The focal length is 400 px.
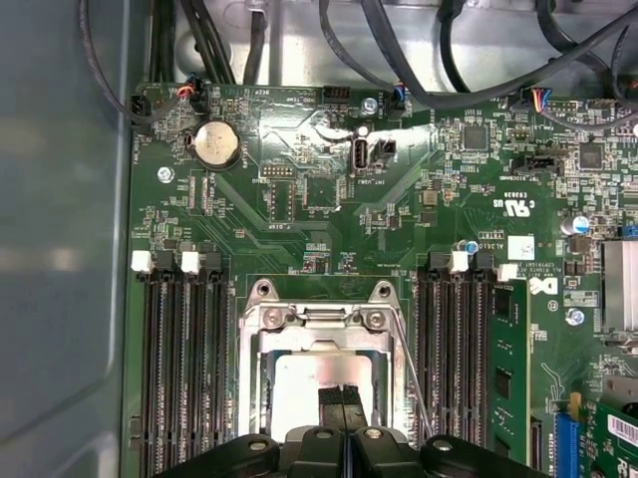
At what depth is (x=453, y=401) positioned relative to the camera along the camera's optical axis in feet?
0.593

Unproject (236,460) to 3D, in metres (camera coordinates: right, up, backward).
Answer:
(-0.019, -0.052, -0.093)

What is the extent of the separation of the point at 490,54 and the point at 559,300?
0.427ft

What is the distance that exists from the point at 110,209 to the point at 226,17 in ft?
0.382

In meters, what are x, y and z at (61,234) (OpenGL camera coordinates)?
(-0.088, 0.003, -0.135)

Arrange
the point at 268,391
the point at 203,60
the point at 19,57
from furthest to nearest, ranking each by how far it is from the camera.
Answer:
the point at 203,60, the point at 268,391, the point at 19,57

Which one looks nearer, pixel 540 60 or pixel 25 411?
pixel 25 411

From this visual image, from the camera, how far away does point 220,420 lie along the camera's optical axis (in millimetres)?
177

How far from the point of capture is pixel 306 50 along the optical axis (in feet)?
0.663

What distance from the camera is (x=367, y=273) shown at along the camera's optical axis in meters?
0.185

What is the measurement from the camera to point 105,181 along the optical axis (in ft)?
0.540

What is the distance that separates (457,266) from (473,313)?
0.095 ft

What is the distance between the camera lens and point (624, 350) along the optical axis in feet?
0.617

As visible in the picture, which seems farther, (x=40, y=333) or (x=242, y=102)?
(x=242, y=102)

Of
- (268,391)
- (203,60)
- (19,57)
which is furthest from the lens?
(203,60)

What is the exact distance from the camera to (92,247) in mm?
155

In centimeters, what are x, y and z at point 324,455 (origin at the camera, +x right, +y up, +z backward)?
(0.2, -5.2, -9.6)

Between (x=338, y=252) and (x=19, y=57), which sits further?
(x=338, y=252)

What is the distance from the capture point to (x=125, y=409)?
0.577ft

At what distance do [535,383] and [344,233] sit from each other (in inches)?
4.56

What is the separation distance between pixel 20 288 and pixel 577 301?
0.226 meters

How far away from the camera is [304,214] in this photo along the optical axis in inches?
7.27

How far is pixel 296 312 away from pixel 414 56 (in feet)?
0.470
